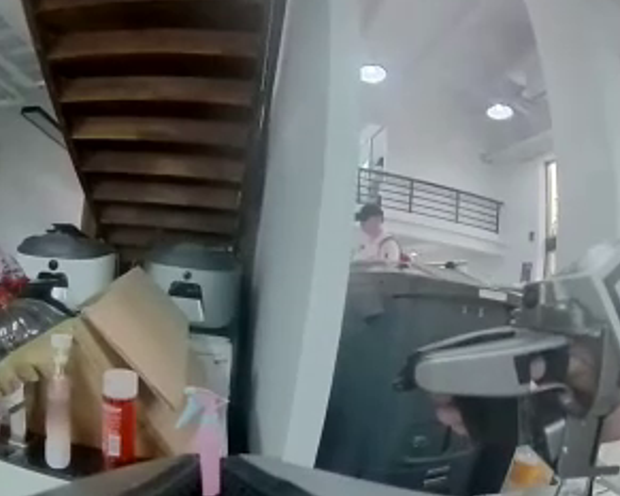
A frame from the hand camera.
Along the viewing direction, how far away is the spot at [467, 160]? 671.0 cm
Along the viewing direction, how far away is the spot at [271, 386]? 112.1 cm
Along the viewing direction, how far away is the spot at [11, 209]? 256.2 cm
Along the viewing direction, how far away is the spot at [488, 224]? 685.7 cm
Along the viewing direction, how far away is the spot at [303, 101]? 125.5 cm
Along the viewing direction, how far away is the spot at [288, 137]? 153.6 cm
